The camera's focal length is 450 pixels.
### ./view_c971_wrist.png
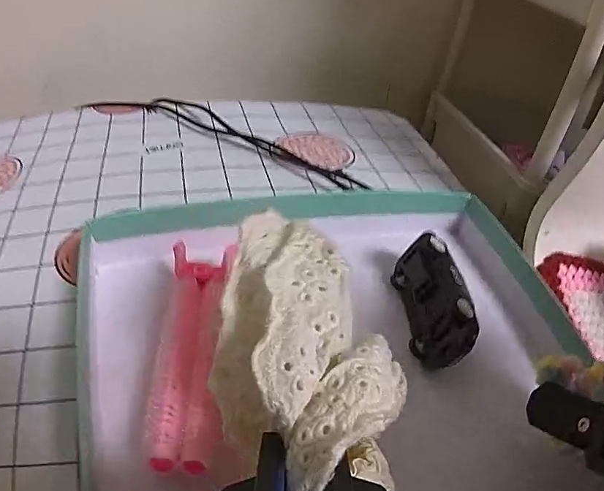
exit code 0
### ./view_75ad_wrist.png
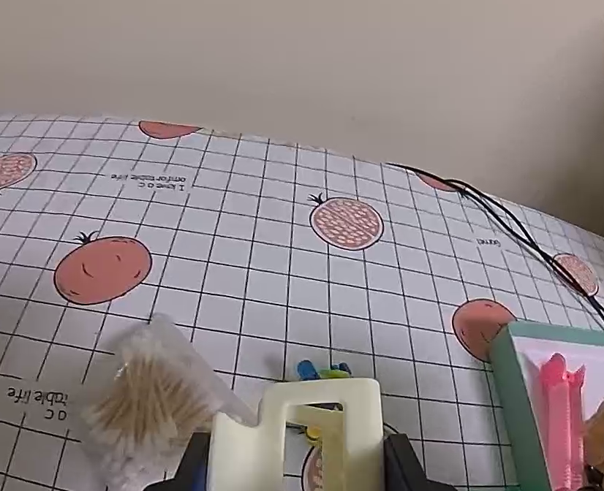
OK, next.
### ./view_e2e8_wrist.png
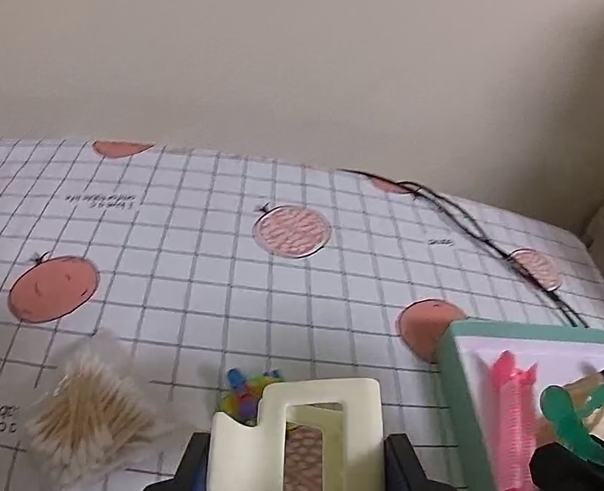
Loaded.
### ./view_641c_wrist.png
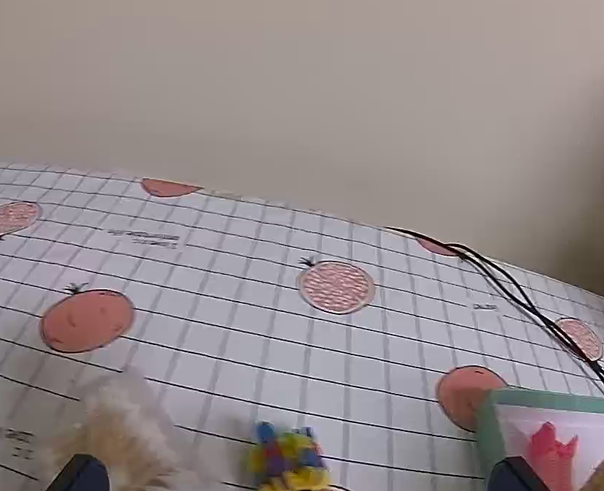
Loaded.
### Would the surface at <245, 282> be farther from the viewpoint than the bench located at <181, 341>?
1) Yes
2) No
1)

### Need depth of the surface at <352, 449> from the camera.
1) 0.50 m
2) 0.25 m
2)

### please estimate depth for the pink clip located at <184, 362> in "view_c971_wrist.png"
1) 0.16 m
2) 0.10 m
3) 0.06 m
1)

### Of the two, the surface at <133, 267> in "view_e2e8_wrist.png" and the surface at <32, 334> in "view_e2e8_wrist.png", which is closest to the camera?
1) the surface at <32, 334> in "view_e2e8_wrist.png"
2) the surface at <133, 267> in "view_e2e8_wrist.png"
1)

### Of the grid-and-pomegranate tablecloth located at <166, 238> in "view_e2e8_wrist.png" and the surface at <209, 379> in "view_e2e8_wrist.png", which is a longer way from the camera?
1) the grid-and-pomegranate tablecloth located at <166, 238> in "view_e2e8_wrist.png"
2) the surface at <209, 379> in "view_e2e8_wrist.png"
1)

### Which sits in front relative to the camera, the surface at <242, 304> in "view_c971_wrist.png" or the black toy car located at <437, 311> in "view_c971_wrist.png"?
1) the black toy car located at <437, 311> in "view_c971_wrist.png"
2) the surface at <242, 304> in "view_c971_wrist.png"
2)

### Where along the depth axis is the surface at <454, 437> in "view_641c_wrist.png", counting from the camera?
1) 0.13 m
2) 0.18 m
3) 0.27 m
3)

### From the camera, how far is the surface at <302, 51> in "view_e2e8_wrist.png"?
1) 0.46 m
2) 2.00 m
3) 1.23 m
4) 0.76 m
1)

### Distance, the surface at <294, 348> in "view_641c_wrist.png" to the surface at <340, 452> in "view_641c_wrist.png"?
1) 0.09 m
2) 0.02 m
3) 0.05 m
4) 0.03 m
1)

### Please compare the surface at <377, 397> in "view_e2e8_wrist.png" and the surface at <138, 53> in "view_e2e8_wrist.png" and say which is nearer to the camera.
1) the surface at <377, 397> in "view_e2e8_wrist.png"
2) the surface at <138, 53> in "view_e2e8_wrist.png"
1)

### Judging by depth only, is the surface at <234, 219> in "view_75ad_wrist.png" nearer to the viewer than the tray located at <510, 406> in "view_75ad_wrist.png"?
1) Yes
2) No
2)

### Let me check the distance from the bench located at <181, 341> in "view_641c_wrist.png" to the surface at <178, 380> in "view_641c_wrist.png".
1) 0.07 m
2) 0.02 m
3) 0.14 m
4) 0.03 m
4)

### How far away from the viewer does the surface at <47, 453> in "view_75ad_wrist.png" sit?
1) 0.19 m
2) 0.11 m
1)

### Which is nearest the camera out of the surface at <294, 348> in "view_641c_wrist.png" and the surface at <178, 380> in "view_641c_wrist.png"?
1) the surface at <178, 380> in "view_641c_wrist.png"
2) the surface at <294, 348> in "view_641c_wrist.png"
1)

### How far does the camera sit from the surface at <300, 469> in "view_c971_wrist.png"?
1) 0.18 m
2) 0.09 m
2)

